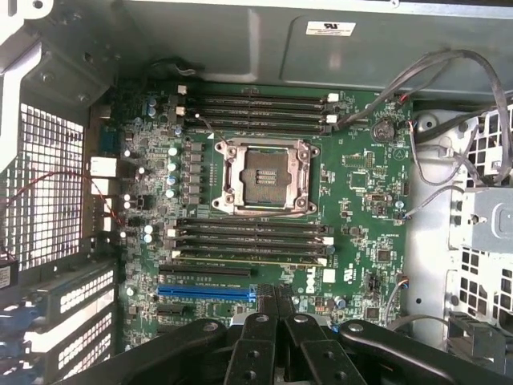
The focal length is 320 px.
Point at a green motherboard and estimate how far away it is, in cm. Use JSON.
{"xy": [250, 194], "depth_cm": 31.2}
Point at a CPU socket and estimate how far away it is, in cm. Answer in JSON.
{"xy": [266, 172], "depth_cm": 31.2}
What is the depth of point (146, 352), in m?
0.086
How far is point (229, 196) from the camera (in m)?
0.310
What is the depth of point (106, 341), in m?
0.295
